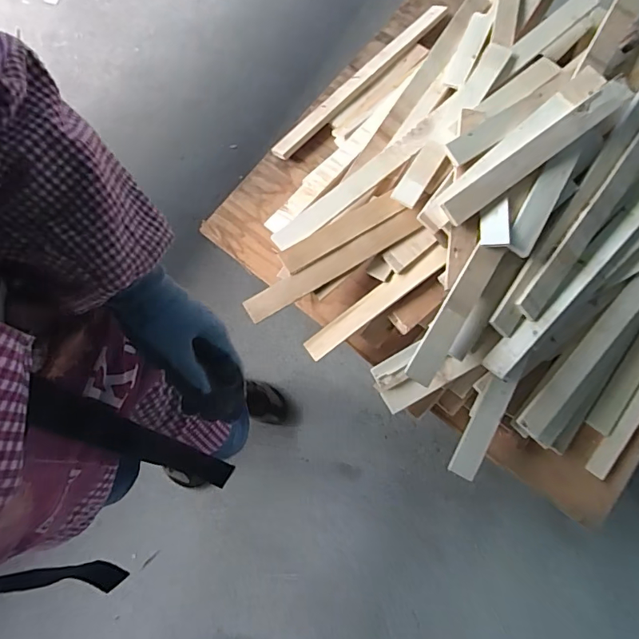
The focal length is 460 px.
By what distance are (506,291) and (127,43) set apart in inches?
50.35

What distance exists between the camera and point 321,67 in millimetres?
1369

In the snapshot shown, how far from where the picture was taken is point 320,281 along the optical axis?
901mm

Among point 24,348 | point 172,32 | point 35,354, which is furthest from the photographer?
point 172,32

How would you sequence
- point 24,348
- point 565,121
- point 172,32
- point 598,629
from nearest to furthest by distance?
point 24,348 < point 565,121 < point 598,629 < point 172,32

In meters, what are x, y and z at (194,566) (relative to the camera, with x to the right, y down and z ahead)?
(-0.284, 0.562, 1.051)

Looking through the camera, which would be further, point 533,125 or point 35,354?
point 533,125

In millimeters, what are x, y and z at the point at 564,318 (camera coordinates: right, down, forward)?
(501, -2, 945)

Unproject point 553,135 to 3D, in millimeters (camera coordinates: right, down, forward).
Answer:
(441, -346, 869)

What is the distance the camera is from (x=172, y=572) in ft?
3.433

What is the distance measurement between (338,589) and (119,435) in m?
0.812

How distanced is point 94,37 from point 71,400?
4.628 feet

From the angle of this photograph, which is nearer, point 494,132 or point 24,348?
point 24,348

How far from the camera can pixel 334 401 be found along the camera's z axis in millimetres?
1141

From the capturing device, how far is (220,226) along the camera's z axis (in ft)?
3.560

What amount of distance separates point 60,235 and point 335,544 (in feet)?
3.181

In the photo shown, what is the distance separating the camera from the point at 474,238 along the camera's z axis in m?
0.876

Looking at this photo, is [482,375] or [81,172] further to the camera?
[482,375]

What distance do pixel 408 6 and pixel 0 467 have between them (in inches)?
54.72

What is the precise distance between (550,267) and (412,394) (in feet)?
1.186

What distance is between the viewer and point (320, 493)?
1.079 m

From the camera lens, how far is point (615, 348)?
96.9cm

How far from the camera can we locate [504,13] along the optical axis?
3.558 feet
